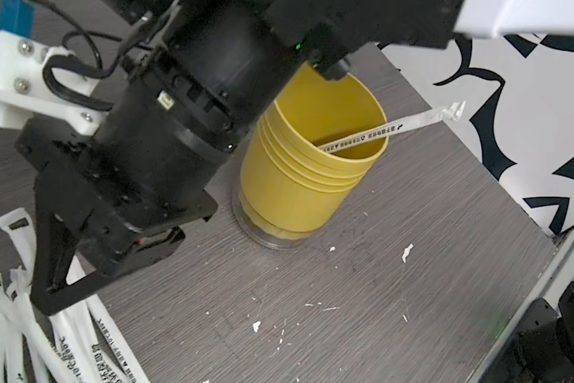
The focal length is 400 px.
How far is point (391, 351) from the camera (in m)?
0.451
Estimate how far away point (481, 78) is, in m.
0.723
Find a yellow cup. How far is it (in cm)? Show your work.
Position in the image: (297, 181)
Edges: (245, 230), (362, 84)
Span in pixels = √((362 - 245)² + (230 - 84)²) = 187 px
True span ≈ 18.1 cm
Distance = focal length × true span / span in pixels = 400 × 18.1 / 187 = 38.7 cm
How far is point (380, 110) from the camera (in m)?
0.385
